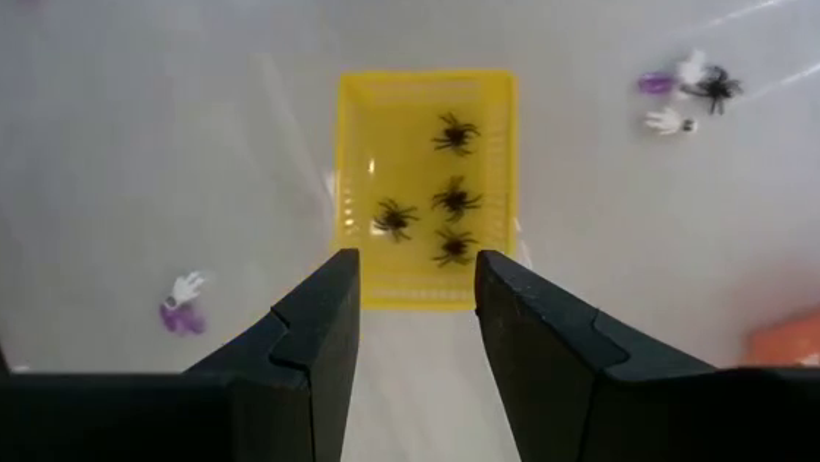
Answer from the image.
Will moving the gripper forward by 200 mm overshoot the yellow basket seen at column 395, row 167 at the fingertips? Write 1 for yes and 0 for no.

0

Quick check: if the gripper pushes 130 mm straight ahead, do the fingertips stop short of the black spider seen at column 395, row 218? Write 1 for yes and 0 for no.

1

